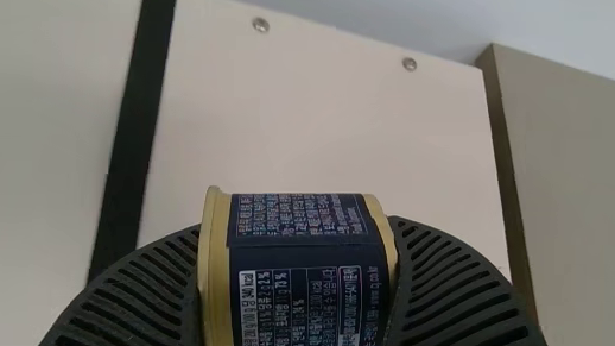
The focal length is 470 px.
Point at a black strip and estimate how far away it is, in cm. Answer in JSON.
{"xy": [118, 221], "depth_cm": 28.8}
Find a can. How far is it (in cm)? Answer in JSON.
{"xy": [297, 269], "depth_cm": 10.1}
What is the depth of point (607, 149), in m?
0.50
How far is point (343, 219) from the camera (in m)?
0.11
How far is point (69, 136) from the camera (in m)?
0.29
